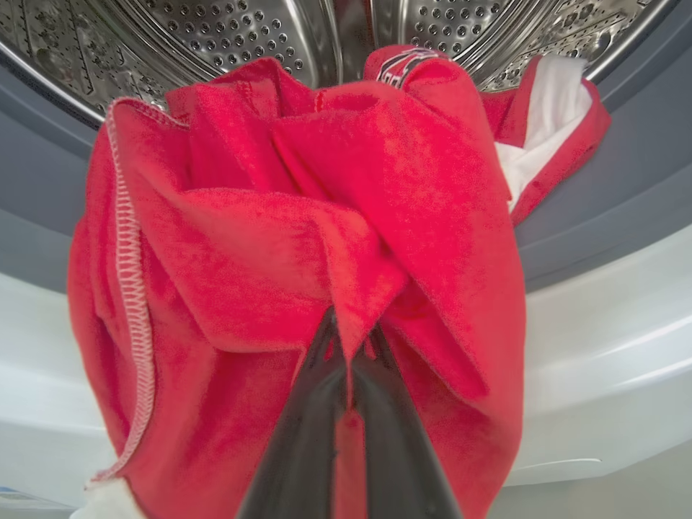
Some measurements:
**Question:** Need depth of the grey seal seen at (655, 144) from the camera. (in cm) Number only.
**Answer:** 10.6

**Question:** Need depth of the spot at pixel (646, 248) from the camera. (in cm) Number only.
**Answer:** 12.6

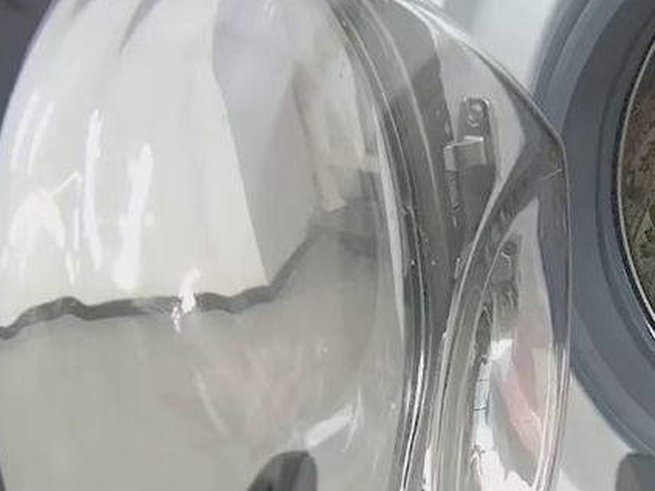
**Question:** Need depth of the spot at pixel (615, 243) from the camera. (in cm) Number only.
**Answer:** 50.6

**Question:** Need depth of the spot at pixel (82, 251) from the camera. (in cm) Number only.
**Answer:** 20.0

